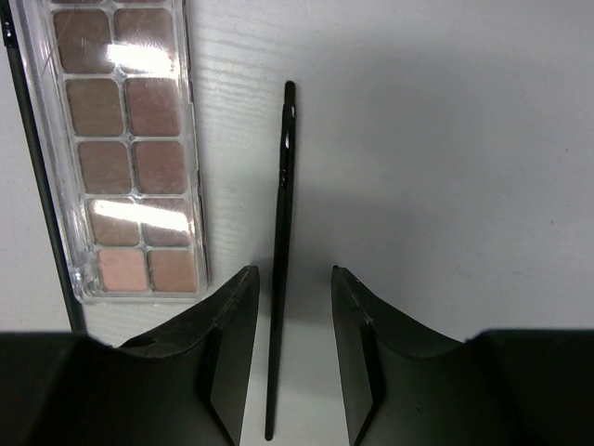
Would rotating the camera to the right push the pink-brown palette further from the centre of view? Yes
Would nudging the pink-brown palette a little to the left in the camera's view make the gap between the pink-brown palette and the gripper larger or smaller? Larger
